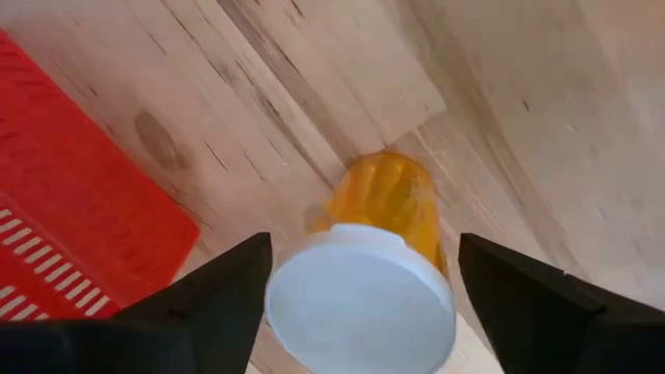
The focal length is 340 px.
gripper tip distance to the pill bottle @ 373,271 (centimetres): 3.9
